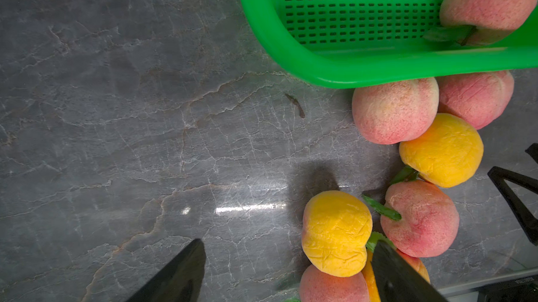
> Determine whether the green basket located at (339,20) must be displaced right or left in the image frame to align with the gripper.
left
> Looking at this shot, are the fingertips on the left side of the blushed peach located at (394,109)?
yes
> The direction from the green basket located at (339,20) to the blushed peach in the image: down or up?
down
